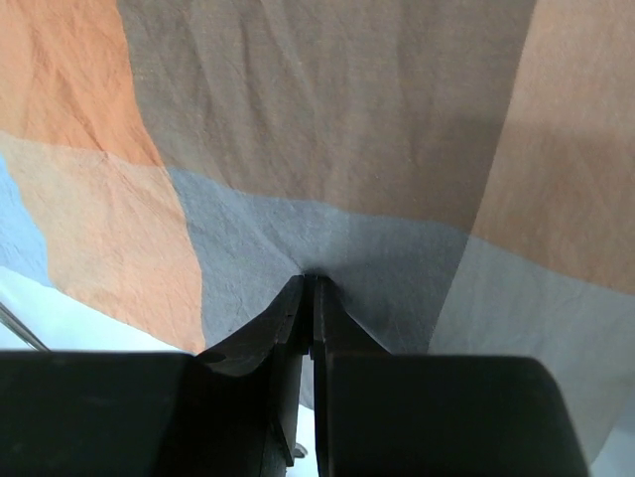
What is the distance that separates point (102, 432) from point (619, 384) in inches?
5.41

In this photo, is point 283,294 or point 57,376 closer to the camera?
point 57,376

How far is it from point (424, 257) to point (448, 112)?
46 millimetres

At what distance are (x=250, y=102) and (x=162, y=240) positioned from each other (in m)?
0.080

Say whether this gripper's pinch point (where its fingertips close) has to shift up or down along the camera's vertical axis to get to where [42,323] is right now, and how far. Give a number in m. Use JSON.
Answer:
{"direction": "down", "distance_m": 0.046}

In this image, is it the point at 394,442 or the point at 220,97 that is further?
the point at 220,97

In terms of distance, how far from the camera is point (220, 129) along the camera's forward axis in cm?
11.9

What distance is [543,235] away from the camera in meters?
0.100

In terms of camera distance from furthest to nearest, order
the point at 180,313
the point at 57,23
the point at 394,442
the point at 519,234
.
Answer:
1. the point at 180,313
2. the point at 57,23
3. the point at 519,234
4. the point at 394,442

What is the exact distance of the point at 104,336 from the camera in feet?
0.831

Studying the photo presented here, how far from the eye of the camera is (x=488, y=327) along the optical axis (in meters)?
0.124

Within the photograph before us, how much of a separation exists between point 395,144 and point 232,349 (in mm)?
64

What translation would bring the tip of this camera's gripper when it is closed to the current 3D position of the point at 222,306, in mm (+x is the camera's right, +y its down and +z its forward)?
(-40, 12, 22)

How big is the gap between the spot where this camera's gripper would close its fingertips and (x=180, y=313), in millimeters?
78

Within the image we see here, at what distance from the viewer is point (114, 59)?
0.122 metres

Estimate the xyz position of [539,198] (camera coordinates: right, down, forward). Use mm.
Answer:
(53, -9, 96)

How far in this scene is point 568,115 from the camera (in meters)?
0.083

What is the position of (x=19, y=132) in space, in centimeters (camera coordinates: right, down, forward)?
(-12.7, -4.3, 16.0)

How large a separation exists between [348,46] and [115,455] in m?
0.089

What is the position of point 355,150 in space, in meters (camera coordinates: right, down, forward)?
(0.008, -0.023, 0.106)

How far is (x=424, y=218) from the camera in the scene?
113 millimetres

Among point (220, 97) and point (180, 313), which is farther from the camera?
point (180, 313)

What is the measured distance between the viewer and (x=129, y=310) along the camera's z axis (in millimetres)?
207

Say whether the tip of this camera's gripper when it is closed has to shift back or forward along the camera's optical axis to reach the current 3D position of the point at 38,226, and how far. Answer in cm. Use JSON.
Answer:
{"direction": "forward", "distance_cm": 4.7}

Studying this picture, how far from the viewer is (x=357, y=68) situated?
9.2cm

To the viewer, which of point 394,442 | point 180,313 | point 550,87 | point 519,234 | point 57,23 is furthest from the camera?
point 180,313

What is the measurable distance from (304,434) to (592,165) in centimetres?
19.2
